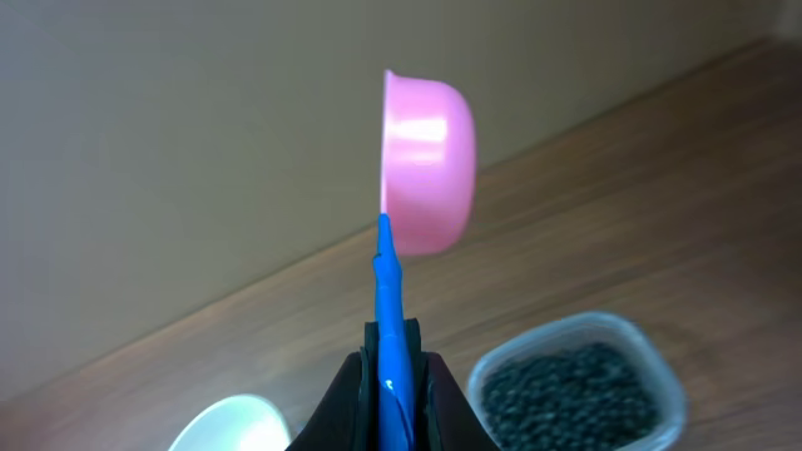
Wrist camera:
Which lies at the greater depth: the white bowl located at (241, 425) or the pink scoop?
the white bowl

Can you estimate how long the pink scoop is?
6.2 cm

